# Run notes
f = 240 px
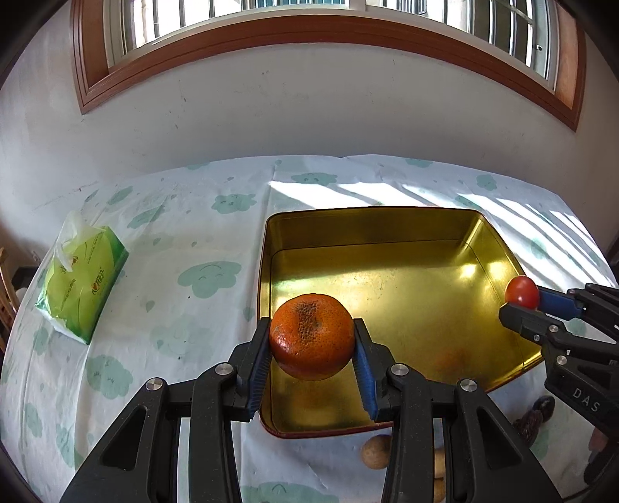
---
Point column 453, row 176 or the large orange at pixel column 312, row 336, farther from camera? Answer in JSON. {"result": "point column 453, row 176"}
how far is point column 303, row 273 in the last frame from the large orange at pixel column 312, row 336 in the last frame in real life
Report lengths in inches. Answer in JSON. {"result_in": 5.3}
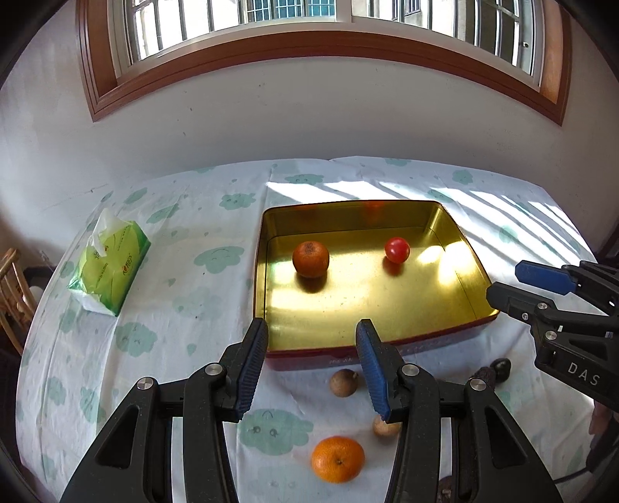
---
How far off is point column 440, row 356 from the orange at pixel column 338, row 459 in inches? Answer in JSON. {"result_in": 5.6}
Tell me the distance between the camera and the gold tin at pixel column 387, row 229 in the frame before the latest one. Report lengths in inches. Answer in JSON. {"result_in": 9.2}
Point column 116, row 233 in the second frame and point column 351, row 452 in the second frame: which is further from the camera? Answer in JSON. {"result": "point column 116, row 233 in the second frame"}
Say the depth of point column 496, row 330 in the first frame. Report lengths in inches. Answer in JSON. {"result_in": 6.9}
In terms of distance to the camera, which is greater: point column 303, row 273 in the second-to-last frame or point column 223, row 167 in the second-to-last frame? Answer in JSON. {"result": "point column 223, row 167 in the second-to-last frame"}
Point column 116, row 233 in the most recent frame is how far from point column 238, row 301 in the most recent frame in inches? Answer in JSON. {"result_in": 8.5}
